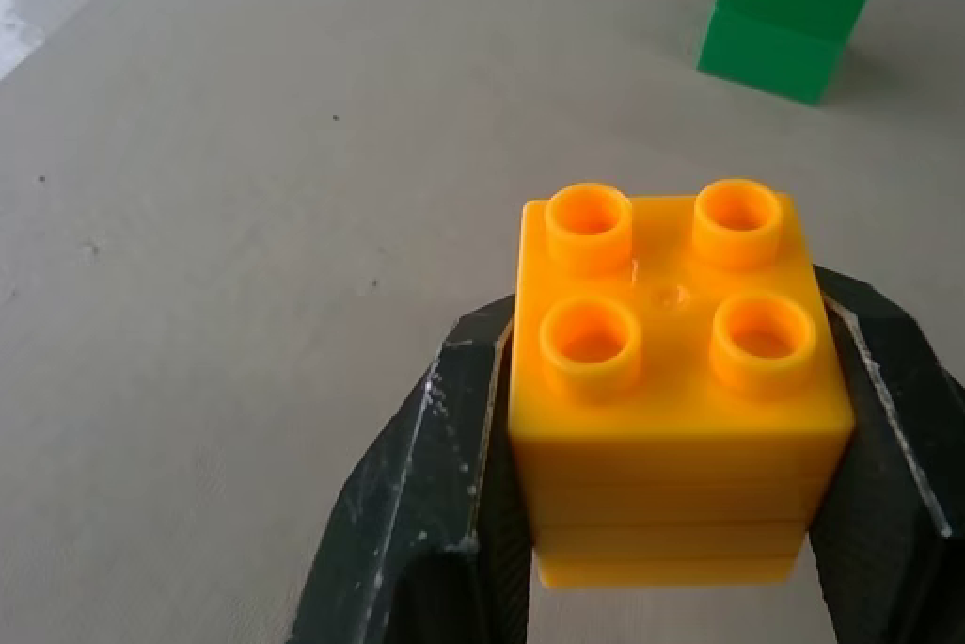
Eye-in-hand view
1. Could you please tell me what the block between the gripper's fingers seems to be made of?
It seems to be made of plastic.
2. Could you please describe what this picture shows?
A dark gripper is holding a yellow-orange toy block with four round studs above a plain grey surface, with part of a green block visible near the top right.
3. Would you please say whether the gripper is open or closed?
Closed around an object
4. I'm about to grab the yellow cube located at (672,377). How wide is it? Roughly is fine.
3 cm
